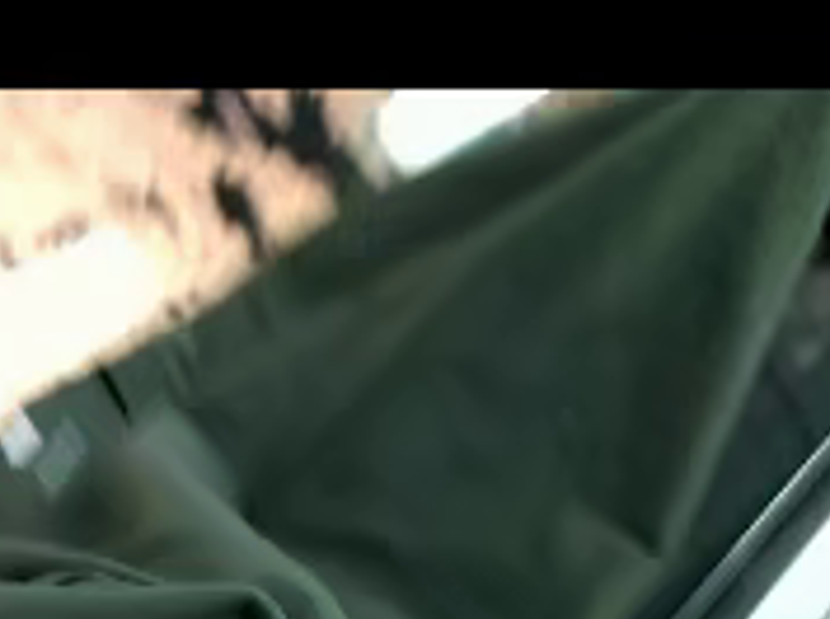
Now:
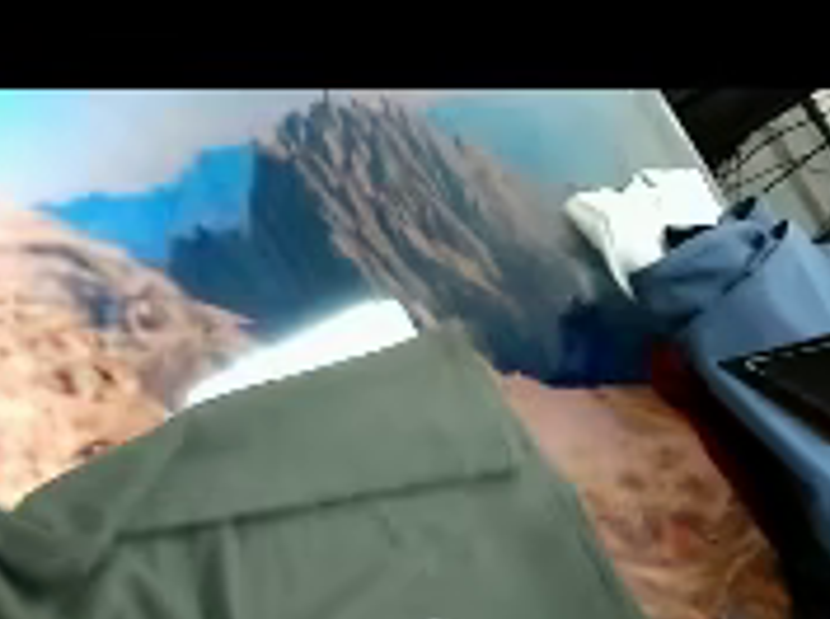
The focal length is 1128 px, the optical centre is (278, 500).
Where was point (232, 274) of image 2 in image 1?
out of view
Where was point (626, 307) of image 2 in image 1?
out of view
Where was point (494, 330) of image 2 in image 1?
out of view
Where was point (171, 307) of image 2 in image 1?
out of view
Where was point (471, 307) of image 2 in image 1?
out of view
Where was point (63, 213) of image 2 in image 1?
out of view
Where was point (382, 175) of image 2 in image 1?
out of view
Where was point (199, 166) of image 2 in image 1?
out of view
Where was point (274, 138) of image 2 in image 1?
out of view
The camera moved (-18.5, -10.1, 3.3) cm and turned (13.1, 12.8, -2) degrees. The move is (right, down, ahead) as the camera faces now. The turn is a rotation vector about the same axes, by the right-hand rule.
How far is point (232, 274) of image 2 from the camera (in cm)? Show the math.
Match in image 1: out of view, so can't triangulate
Depth by eye ≈ 52.3 cm
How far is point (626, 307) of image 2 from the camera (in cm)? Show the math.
Match in image 1: out of view, so can't triangulate
Depth by eye ≈ 79.1 cm
